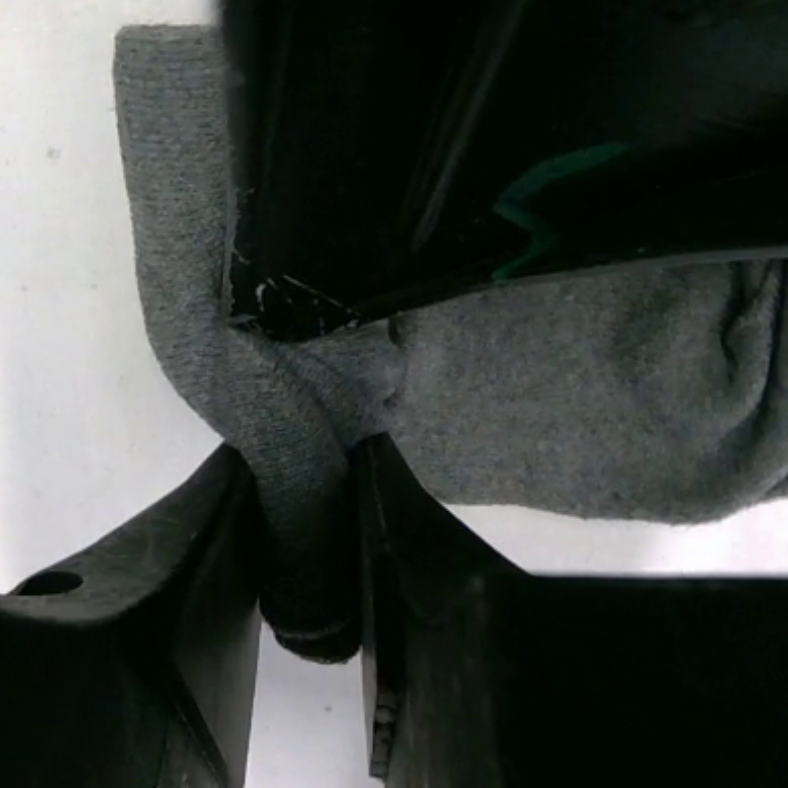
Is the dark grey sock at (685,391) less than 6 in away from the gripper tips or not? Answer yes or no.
Yes
